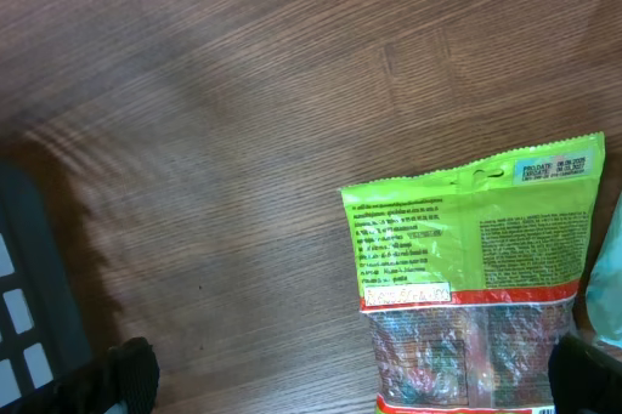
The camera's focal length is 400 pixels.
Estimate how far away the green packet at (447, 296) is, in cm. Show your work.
Physical size: about 12.3 cm
Edge pixels: (361, 309), (579, 277)
Size in pixels = sqrt((579 - 361)^2 + (309 - 277)^2) = 220 px
Distance from the camera = focal length * physical size / size in pixels = 400 * 12.3 / 220 = 22.4 cm
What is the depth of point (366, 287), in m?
0.233
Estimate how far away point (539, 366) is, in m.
0.223
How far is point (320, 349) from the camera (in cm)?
26.9
